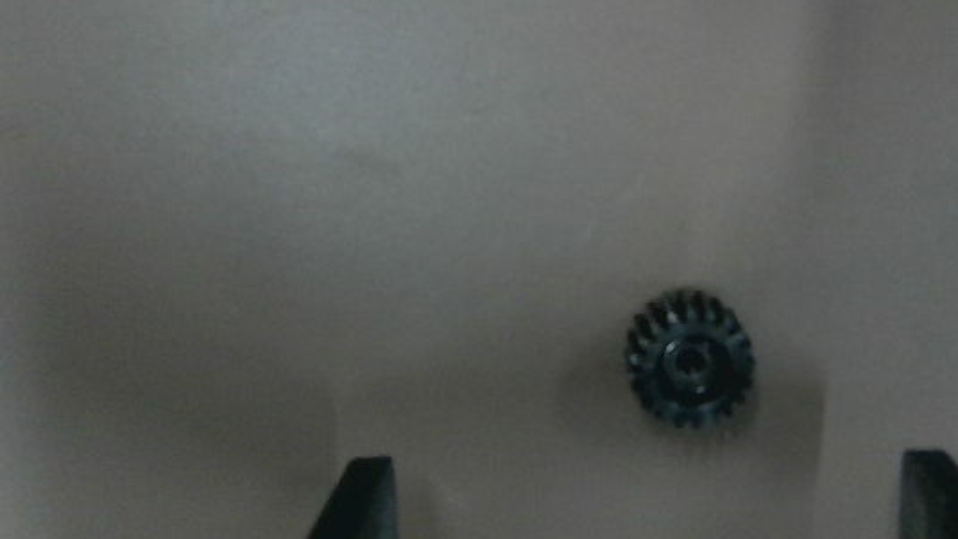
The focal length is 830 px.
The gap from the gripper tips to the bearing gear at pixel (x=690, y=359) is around 3.1 centimeters.
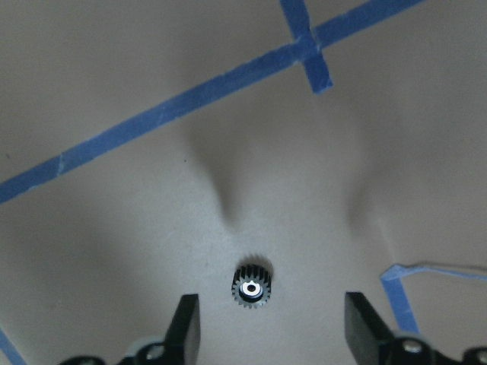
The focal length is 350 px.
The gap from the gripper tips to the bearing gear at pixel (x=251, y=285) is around 3.6 centimeters.
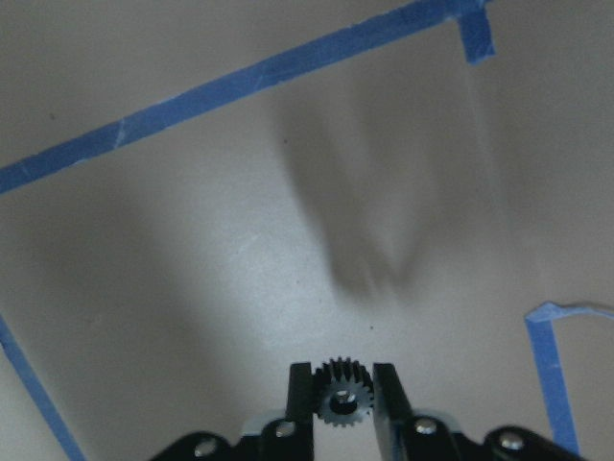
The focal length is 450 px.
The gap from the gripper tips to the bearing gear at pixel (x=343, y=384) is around 1.6 centimeters.
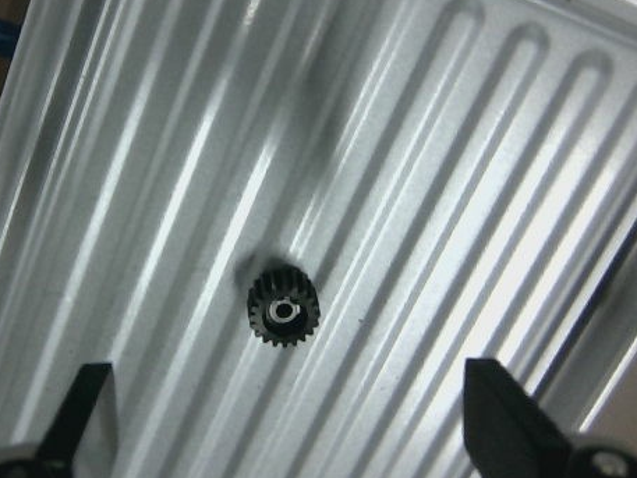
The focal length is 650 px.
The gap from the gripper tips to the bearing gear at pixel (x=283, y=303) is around 3.6 centimeters.
